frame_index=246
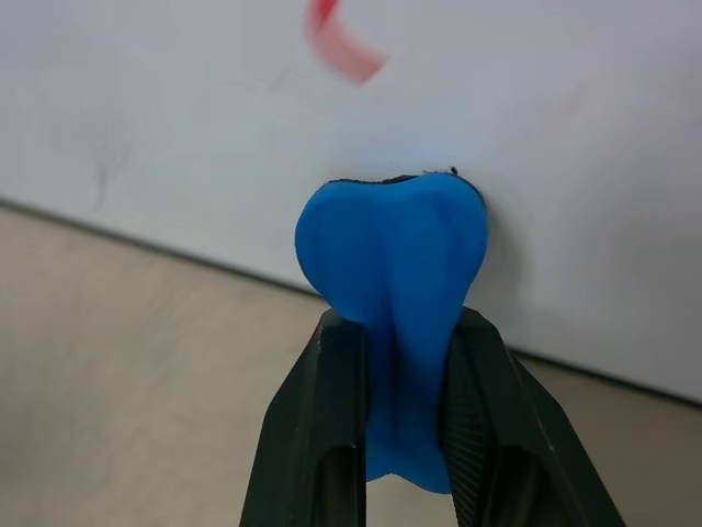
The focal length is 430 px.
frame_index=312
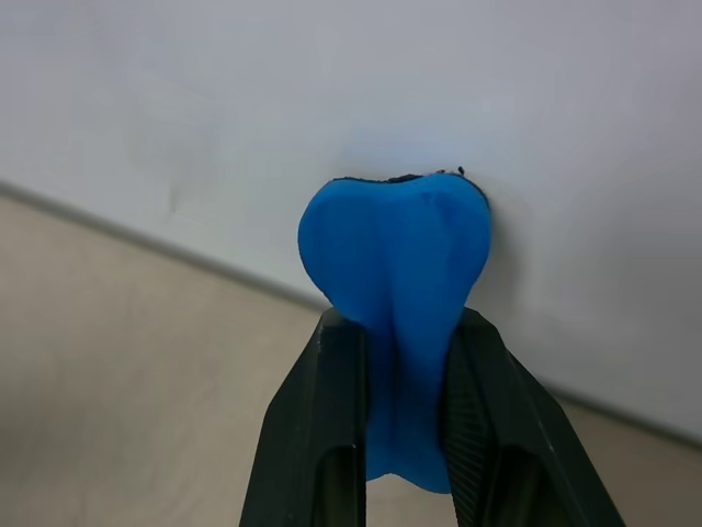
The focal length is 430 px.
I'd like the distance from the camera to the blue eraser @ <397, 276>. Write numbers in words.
seven centimetres
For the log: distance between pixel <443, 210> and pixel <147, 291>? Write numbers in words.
eleven centimetres
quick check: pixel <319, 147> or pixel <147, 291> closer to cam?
pixel <319, 147>
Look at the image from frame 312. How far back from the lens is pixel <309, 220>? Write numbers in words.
eight centimetres
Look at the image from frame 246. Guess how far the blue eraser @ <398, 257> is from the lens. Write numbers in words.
seven centimetres
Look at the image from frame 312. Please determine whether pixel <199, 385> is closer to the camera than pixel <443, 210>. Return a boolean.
false
